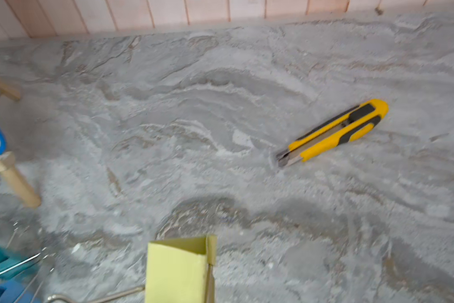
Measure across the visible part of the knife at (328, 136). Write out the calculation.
Physical size ~ 15.6 cm
Edge pixels: (277, 164), (388, 105)
Size in the image = sqrt((388 - 277)**2 + (164 - 105)**2) = 126 px
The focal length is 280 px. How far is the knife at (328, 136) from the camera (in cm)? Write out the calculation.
Distance from the camera = focal length * physical size / size in the image = 280 * 15.6 / 126 = 34.7 cm
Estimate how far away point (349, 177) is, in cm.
34.2
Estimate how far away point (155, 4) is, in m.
0.502
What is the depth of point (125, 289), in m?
0.329
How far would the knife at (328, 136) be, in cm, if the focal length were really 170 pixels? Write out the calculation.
Distance from the camera = focal length * physical size / size in the image = 170 * 15.6 / 126 = 21.0 cm
